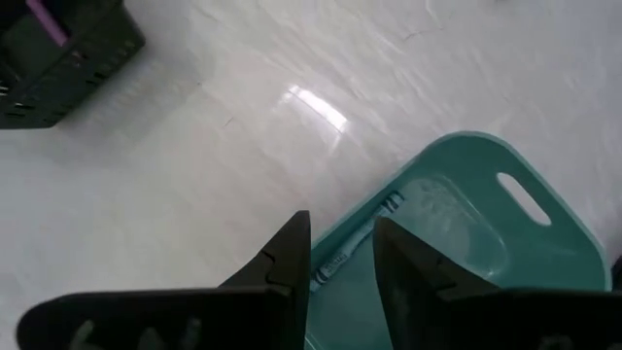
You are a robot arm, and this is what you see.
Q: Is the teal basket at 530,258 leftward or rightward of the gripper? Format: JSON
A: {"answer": "right"}
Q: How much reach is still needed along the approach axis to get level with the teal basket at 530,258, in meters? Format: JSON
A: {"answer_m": 0.05}
